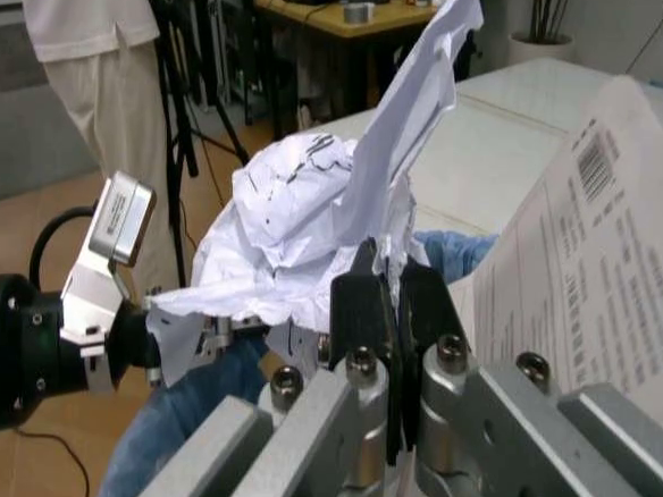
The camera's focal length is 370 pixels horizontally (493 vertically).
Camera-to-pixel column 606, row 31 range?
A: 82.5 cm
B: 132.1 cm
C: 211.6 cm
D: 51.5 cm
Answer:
C
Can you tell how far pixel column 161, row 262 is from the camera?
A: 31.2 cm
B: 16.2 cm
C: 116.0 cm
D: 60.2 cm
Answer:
C
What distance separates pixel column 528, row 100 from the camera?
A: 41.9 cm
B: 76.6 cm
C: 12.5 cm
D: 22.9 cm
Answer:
B
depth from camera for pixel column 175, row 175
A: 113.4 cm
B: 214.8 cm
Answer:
A
